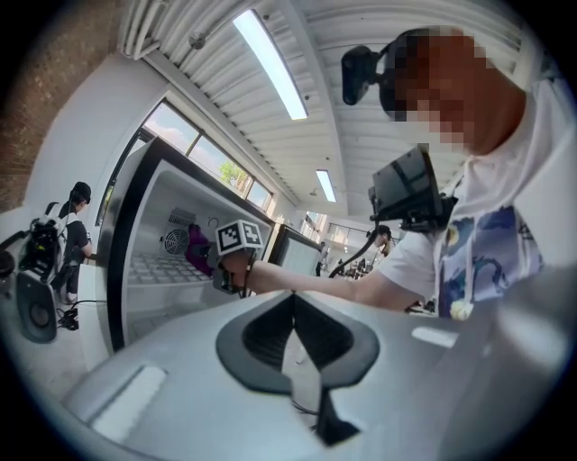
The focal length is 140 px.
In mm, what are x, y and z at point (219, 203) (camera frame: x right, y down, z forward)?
(-141, -45, 254)

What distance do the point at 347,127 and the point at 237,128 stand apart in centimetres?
187.2

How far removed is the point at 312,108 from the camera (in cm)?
135.9

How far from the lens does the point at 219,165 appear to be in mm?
2477

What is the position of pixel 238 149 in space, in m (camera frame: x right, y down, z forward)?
(-1.017, -1.503, 2.415)

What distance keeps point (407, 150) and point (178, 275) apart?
2.377 metres

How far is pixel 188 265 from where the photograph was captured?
12.44 inches

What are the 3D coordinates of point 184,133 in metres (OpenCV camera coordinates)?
(-1.767, -1.543, 1.687)

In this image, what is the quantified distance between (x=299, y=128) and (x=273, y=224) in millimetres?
1946

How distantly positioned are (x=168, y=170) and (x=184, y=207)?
0.247 metres

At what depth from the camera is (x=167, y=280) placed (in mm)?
200

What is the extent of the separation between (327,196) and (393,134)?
172.2 cm

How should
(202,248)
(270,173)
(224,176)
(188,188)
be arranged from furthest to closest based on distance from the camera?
1. (270,173)
2. (224,176)
3. (202,248)
4. (188,188)

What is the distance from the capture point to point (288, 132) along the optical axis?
1.909 m

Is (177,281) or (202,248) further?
(202,248)

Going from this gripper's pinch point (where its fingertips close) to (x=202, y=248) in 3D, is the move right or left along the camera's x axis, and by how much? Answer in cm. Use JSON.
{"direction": "left", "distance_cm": 22.2}

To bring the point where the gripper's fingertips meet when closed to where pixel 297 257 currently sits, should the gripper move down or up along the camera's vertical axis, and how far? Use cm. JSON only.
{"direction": "down", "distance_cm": 7.6}

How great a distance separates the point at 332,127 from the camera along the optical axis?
4.432 feet

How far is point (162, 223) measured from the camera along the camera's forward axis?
0.939 feet

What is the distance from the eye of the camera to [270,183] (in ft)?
11.485

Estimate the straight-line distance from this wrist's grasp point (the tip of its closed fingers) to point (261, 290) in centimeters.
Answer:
19.0

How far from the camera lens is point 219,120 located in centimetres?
178.2

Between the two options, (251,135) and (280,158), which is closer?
(251,135)

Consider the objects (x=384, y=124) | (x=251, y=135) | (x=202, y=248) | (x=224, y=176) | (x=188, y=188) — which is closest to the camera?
(x=188, y=188)

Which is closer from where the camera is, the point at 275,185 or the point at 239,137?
the point at 239,137

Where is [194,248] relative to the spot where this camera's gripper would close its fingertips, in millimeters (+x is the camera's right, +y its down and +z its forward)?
(-255, 8, 199)

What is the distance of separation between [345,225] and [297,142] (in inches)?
107.68
